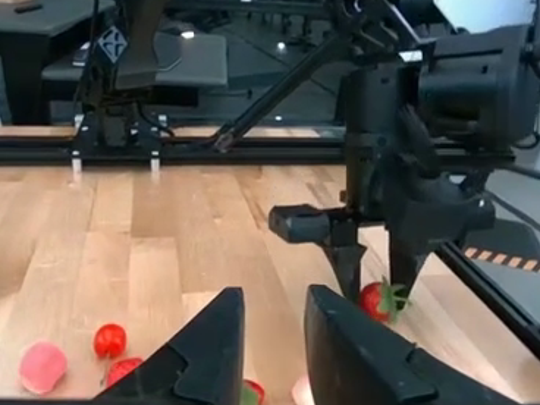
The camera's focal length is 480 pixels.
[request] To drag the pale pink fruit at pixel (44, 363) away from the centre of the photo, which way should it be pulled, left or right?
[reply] left
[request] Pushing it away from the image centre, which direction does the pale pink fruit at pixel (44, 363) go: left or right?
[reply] left
